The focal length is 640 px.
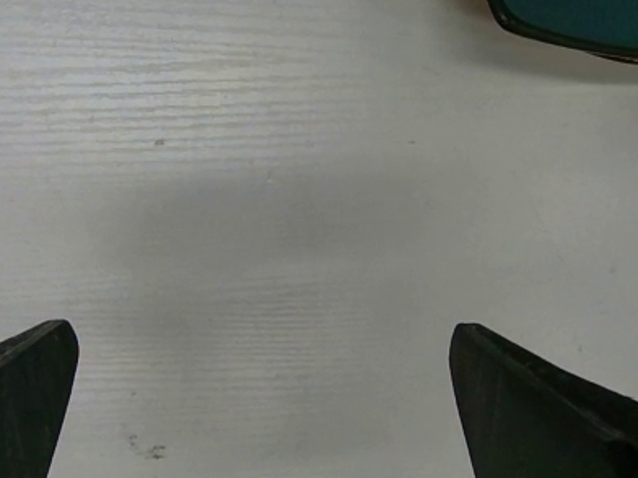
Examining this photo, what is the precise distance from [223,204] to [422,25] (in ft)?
0.35

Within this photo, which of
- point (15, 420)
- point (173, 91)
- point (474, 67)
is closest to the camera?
point (15, 420)

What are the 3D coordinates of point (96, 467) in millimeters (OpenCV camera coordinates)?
(-93, 96, 259)

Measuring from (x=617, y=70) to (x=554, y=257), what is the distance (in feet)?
0.27

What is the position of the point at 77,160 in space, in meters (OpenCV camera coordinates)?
(-0.093, -0.030, 0.242)

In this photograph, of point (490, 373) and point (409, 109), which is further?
point (409, 109)

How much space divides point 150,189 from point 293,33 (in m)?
0.08

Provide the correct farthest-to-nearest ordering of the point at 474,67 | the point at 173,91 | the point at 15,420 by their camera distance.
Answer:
the point at 474,67, the point at 173,91, the point at 15,420

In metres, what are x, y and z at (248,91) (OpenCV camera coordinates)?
(-0.028, -0.058, 0.251)

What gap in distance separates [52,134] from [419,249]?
0.506ft

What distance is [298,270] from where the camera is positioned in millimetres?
264

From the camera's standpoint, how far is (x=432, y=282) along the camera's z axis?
0.28 metres

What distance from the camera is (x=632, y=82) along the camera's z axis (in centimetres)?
28.0

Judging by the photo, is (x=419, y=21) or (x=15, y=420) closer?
(x=15, y=420)

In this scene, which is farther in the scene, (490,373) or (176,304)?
(176,304)

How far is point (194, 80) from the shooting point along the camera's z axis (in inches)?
9.70

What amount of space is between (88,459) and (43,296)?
0.07 metres

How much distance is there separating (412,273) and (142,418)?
12.9cm

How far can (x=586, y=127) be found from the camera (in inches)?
10.98

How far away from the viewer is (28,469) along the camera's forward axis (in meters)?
0.12

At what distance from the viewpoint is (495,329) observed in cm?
28.3

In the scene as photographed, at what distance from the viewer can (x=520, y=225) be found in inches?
10.99

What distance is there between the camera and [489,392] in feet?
0.41
